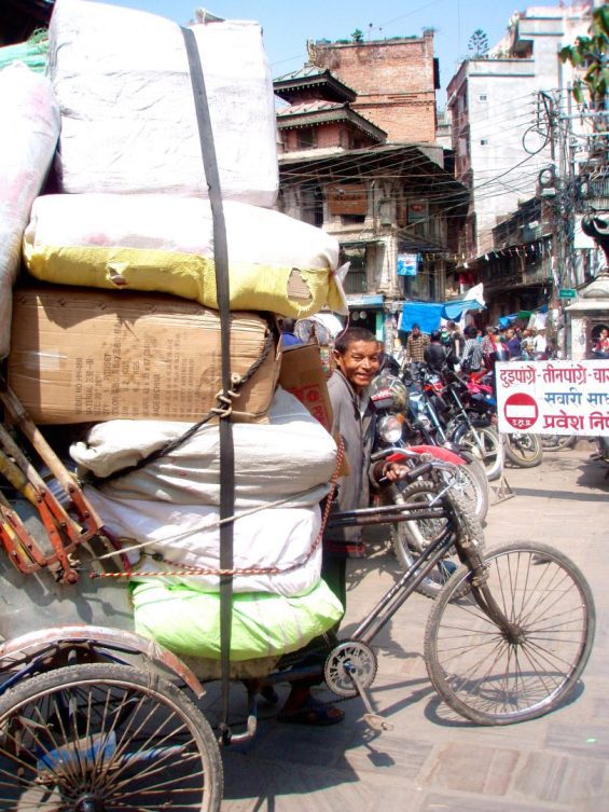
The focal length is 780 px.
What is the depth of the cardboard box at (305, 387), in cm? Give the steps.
Edges: (314, 344), (329, 432)
Actual size ≈ 35.0 cm
Size in pixels = sqrt((329 - 314)^2 + (432 - 344)^2) = 89 px
Distance from the camera = focal length * actual size / size in pixels = 780 * 35.0 / 89 = 306.7 cm
